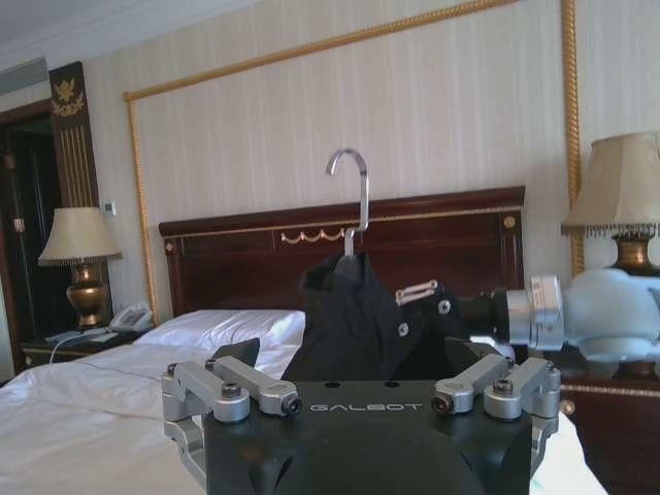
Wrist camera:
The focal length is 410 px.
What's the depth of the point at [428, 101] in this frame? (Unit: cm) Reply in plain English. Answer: In camera coordinates, the point at [428, 101] has a depth of 183.2cm.
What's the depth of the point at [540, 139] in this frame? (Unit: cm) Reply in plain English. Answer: In camera coordinates, the point at [540, 139] has a depth of 167.8cm.
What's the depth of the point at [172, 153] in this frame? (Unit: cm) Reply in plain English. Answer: In camera coordinates, the point at [172, 153] has a depth of 240.5cm.
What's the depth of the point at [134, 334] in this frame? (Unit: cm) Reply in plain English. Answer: In camera coordinates, the point at [134, 334] has a depth of 221.7cm.
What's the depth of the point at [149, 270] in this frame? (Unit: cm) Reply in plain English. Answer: In camera coordinates, the point at [149, 270] has a depth of 255.7cm.
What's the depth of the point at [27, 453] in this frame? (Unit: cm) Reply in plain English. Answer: In camera coordinates, the point at [27, 453] has a depth of 102.6cm.
